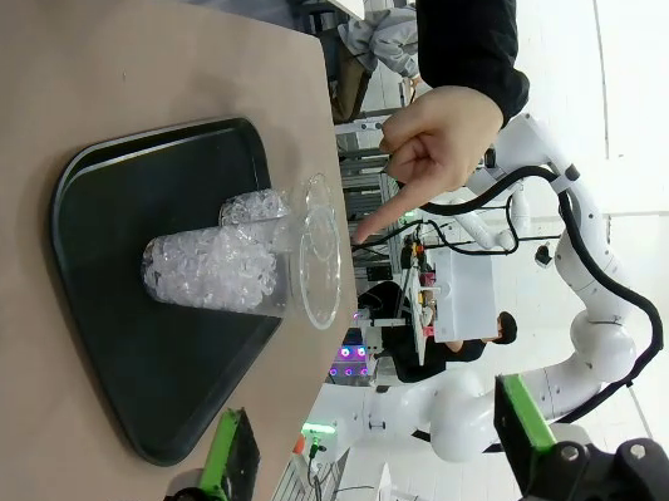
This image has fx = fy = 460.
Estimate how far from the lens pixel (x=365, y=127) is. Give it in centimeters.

217.1 centimetres

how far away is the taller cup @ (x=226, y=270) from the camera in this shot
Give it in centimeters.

31.7 centimetres

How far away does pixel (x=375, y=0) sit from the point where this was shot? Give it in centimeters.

308.7 centimetres

